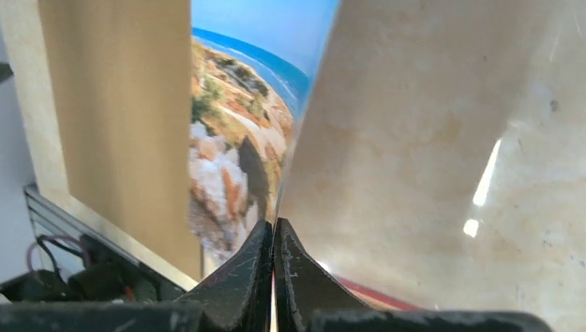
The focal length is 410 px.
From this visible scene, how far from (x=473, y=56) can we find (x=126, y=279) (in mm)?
547

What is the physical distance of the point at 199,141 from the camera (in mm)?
321

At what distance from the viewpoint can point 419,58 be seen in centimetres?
25.5

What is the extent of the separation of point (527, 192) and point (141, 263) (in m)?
0.488

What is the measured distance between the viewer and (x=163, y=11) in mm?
380

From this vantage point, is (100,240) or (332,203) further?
(100,240)

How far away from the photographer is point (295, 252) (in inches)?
4.17

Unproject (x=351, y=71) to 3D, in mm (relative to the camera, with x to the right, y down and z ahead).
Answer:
(40, -66, 285)

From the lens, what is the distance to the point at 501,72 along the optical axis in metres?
0.231

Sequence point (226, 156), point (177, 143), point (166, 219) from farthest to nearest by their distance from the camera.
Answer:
point (166, 219) → point (177, 143) → point (226, 156)

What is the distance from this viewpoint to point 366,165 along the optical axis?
0.300 metres

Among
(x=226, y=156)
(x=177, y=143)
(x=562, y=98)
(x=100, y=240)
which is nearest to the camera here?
(x=562, y=98)

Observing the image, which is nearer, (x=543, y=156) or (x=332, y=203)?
(x=543, y=156)

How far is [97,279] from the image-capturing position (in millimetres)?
564

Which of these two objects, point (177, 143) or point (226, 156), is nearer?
point (226, 156)

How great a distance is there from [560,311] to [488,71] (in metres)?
0.154

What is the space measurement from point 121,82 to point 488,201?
15.41 inches

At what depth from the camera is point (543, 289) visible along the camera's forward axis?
0.251 meters

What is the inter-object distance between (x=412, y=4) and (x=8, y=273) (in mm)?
871

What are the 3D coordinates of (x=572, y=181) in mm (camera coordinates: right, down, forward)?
(155, 9, 226)

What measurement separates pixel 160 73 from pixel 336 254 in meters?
0.249

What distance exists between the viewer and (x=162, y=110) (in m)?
0.423

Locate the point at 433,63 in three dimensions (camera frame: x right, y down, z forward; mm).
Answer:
(86, -63, 251)
